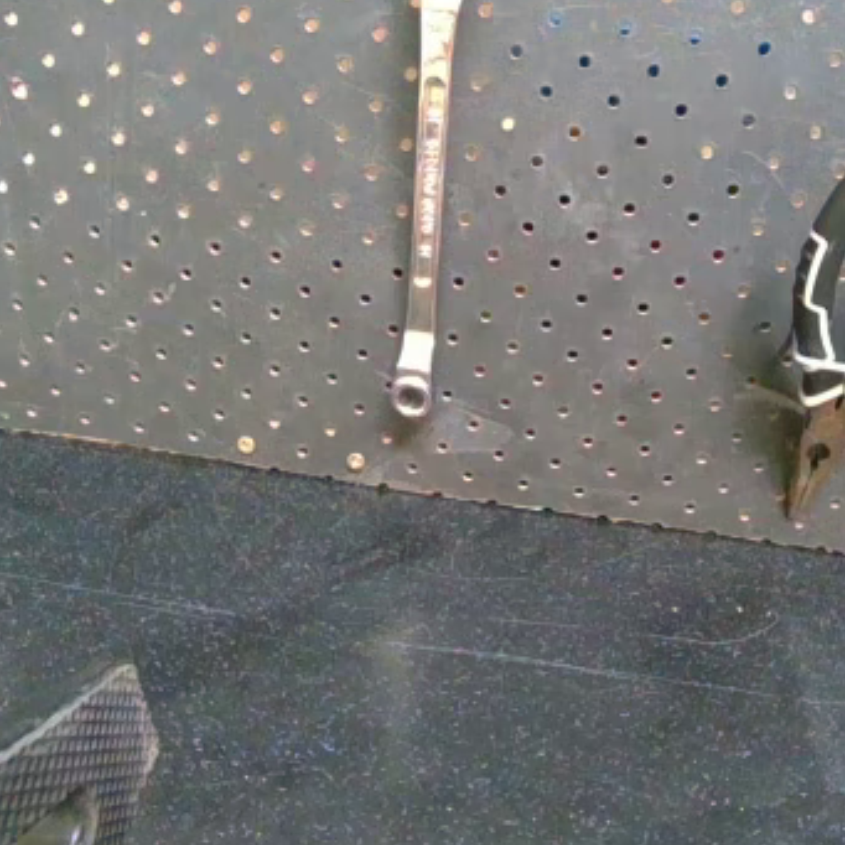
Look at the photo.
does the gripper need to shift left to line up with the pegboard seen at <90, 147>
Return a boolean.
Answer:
true
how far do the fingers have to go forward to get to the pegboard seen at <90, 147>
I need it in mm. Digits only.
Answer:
254
